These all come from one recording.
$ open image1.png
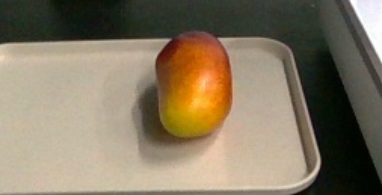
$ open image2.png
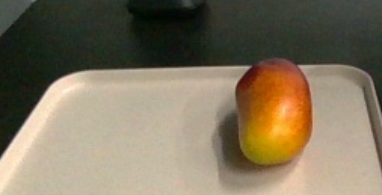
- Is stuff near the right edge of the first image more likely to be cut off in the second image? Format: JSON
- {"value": "yes"}
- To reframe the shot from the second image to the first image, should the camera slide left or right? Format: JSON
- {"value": "right"}
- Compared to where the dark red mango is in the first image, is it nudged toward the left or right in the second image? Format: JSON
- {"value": "right"}
